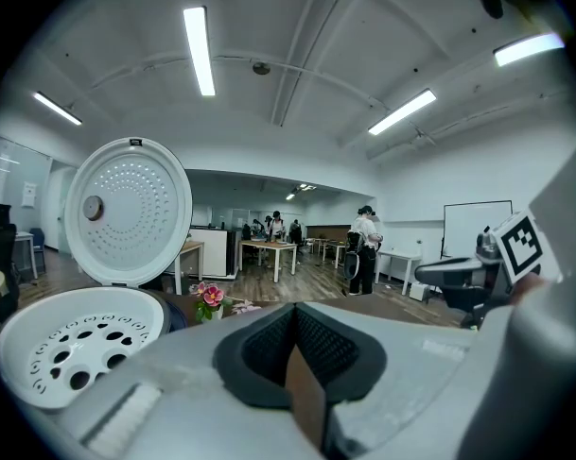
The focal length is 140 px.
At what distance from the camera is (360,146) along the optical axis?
311.6cm

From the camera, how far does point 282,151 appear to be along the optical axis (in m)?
2.805

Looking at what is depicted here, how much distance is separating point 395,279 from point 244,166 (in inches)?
165.47

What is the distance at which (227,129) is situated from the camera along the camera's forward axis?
248.6 centimetres

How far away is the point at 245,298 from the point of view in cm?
197.1

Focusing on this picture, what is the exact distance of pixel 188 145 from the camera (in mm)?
2328

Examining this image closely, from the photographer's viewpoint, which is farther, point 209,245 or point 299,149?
point 299,149

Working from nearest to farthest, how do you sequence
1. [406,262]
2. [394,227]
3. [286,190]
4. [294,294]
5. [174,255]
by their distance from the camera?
[174,255] < [294,294] < [406,262] < [394,227] < [286,190]

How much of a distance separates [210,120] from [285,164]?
1.880 m

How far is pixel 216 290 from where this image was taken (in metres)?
0.396

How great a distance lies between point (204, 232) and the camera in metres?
2.448

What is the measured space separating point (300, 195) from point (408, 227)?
3.954m

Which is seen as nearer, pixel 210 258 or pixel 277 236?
pixel 210 258

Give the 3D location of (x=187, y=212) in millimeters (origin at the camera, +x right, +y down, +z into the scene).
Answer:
(-176, -32, 222)

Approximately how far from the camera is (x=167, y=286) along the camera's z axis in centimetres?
168.3

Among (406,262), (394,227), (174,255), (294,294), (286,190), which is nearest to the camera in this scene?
(174,255)

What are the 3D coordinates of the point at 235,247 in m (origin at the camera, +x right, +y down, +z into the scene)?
(-1.040, 0.352, 2.704)

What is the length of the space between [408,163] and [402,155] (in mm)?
296

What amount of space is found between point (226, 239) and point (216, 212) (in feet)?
9.795

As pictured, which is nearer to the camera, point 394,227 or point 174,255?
point 174,255

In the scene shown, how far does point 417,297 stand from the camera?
1.816 meters

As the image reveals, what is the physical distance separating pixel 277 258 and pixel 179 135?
328.4 centimetres

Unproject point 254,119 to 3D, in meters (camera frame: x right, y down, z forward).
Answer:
(-0.720, -2.379, 2.598)
